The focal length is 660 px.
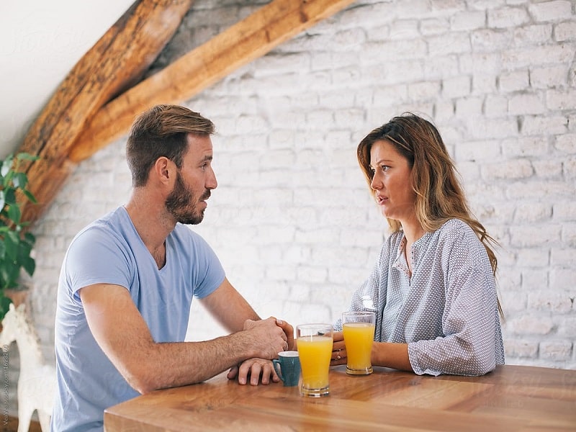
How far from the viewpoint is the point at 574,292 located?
278 cm

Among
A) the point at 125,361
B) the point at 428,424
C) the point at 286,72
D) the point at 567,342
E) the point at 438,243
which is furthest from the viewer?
the point at 286,72

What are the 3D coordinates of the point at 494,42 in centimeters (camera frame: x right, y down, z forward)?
(93, -78, 296)

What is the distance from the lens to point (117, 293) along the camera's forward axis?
1.65 meters

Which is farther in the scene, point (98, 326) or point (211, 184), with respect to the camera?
point (211, 184)

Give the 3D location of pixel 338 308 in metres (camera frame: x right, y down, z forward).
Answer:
(0.25, 0.46, 3.30)

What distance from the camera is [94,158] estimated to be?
4.00 meters

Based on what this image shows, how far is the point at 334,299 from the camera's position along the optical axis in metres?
3.31

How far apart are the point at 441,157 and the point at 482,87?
1090 millimetres

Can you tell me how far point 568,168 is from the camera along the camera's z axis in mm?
2814

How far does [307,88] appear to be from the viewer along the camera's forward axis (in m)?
3.42

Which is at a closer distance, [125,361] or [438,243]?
[125,361]

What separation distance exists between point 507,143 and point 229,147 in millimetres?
1474

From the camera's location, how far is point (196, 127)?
6.52 ft

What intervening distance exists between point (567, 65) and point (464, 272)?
4.99ft

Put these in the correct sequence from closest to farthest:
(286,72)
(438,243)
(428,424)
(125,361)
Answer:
(428,424)
(125,361)
(438,243)
(286,72)

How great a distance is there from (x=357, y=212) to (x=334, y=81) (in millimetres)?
677

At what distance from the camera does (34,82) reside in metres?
3.45

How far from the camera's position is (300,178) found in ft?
11.2

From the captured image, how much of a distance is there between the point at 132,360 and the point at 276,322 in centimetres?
44

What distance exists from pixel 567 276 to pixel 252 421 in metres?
1.99

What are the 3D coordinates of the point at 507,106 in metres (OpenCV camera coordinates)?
(0.98, -0.49, 2.93)
